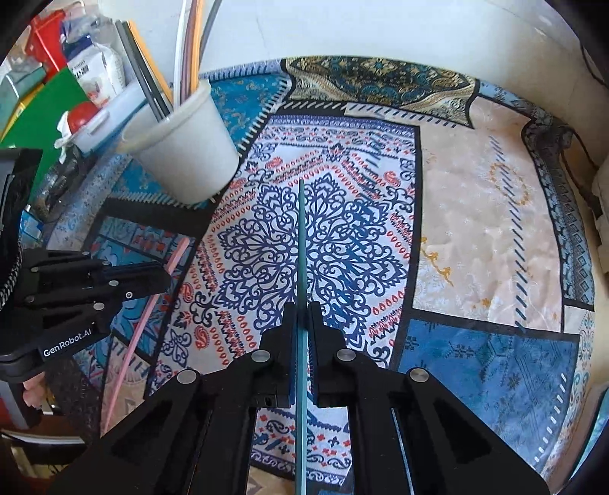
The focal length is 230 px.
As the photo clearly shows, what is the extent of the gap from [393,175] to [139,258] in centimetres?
25.6

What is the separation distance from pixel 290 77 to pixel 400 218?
256 millimetres

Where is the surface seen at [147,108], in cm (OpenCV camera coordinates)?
(-14.7, -14.0, 16.4)

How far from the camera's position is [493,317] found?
122mm

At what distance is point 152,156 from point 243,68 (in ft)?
0.716

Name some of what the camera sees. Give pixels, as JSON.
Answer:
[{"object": "teal stick", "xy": [301, 248]}, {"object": "white bottle", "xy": [95, 65]}, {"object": "green board", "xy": [42, 110]}]

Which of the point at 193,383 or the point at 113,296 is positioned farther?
the point at 113,296

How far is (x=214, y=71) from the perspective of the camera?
276 millimetres

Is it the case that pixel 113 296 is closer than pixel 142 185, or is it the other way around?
pixel 113 296

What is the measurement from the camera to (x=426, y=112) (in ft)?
0.708

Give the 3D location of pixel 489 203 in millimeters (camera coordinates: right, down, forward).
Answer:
(173, -43, 156)

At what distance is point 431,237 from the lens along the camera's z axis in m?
0.156

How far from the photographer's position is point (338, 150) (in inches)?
8.12

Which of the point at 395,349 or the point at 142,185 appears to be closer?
the point at 395,349

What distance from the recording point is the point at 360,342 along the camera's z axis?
0.455 feet

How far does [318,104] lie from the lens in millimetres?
247

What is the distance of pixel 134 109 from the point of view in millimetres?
268

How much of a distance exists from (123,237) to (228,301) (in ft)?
0.558
